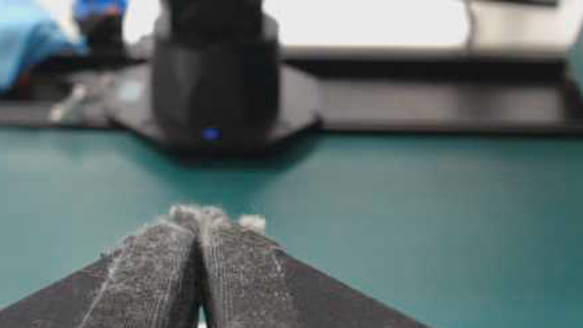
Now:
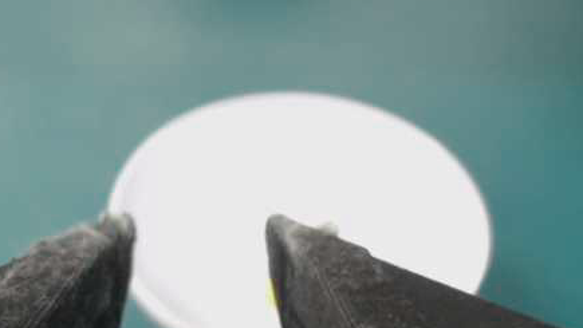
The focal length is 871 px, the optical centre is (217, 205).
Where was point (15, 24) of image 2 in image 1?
[9, 247]
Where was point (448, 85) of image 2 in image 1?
[385, 300]
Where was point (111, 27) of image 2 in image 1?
[93, 249]
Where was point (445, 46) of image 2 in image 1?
[382, 265]
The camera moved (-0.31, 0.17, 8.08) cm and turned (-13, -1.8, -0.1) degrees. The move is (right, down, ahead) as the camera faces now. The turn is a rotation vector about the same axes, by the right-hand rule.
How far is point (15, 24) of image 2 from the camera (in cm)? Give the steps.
Match in image 1: (9, 247)
Lens distortion: small
With the camera's turn undone = (9, 247) rotated by (13, 1.8, 0.1) degrees = (35, 48)
Shift in y = 48 - 24 = 24 px
Pixels from centre = 48 - 205 = -157 px
Depth = (focal length * move down - pixels from centre * move ahead) / shift = (871 * 0.17 - (-157) * 8.08) / 24 = (148.07 - (-1268.56)) / 24 = 1416.63 / 24 = 59.0 cm
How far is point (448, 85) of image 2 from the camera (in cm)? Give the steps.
Match in image 1: (385, 300)
Lens distortion: small
With the camera's turn undone = (385, 300) rotated by (13, 1.8, 0.1) degrees = (414, 102)
Shift in x = 414 - 448 = -34 px
Pixels from centre = 414 - 217 = 197 px
Depth = (focal length * move right - pixels from centre * move ahead) / shift = (871 * (-0.31) - 197 * 8.08) / (-34) = (-270.01 - 1591.76) / (-34) = -1861.77 / (-34) = 54.8 cm
